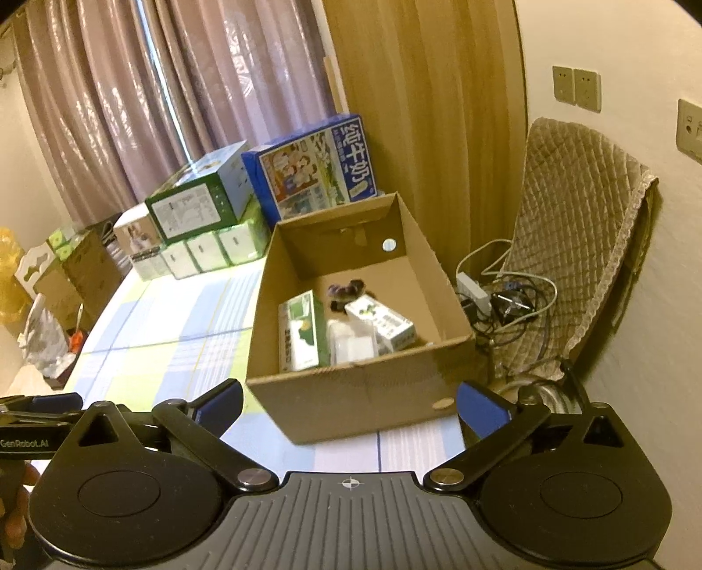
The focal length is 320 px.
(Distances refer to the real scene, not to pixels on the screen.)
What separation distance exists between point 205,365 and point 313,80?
4.652 feet

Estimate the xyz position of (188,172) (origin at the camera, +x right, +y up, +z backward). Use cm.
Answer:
(-38.0, 30.9, -66.8)

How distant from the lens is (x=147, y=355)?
568mm

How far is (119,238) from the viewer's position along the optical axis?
701mm

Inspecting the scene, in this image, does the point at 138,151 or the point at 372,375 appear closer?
the point at 372,375

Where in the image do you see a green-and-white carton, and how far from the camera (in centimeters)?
(303,338), 40.9 centimeters

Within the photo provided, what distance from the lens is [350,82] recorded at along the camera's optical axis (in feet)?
2.236

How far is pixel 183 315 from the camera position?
2.096 ft

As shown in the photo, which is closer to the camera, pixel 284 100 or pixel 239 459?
pixel 239 459

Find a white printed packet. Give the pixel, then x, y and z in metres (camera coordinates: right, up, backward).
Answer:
(382, 322), at (0.043, -0.026, -0.437)

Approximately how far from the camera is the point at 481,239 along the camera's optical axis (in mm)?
1012

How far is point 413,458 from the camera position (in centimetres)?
33.0

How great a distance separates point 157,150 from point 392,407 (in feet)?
5.938

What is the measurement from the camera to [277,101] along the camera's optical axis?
137.8 centimetres

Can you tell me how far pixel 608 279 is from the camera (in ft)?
1.645

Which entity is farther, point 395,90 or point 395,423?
point 395,90

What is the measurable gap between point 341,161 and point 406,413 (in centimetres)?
59.8

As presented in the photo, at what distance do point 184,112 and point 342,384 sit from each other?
166.8 centimetres

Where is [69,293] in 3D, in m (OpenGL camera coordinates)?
(-1.260, 0.046, -1.078)
